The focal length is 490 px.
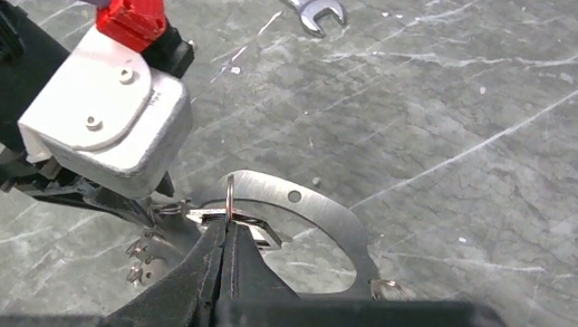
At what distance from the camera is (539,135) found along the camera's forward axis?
32.9 centimetres

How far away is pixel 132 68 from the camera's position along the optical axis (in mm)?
160

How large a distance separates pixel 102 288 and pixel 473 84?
0.961ft

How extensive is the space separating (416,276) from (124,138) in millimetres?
212

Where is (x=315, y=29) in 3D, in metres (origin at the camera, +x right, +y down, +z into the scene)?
(0.019, -0.103, 0.378)

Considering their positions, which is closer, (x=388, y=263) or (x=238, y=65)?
(x=388, y=263)

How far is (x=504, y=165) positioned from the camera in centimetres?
32.3

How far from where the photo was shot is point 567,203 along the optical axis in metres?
0.31

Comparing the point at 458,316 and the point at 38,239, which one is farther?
the point at 38,239

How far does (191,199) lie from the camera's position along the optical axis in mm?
337

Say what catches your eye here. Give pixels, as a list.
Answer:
- thin wire ring (230,198)

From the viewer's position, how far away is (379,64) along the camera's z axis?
36.3 centimetres

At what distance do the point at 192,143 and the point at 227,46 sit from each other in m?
0.09

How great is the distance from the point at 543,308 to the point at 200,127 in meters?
0.25

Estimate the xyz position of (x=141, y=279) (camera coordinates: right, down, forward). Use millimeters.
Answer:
(-100, 78, 318)

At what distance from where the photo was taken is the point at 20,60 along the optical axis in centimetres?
20.4

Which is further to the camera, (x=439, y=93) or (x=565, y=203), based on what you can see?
(x=439, y=93)

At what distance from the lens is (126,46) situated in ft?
0.54
